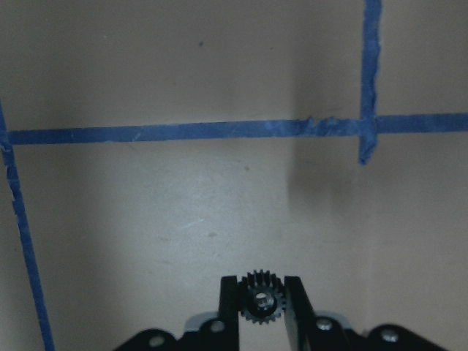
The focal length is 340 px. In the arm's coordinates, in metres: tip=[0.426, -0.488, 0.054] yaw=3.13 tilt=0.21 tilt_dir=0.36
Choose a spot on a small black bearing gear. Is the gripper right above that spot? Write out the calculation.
Small black bearing gear: at (262, 300)
Where the gripper would land: (260, 297)
Offset right in the image ~ 0.002 m
Offset up in the image ~ 0.003 m
Image right, in the arm's axes = (cos(yaw), sin(yaw)) = (cos(3.13), sin(3.13)) = (-1.000, 0.012)
Image up, in the arm's axes = (-sin(yaw), cos(yaw)) = (-0.012, -1.000)
Move = offset right * image right + offset up * image up = 0.002 * (-1.000, 0.012) + 0.003 * (-0.012, -1.000) = (-0.002, -0.003) m
New position = tip + move = (0.426, -0.488) + (-0.002, -0.003) = (0.424, -0.491) m
Length of the move = sqrt((-0.002)**2 + (-0.003)**2) = 0.004 m
Lined up (within 0.02 m)? 0.004 < 0.02, so yes
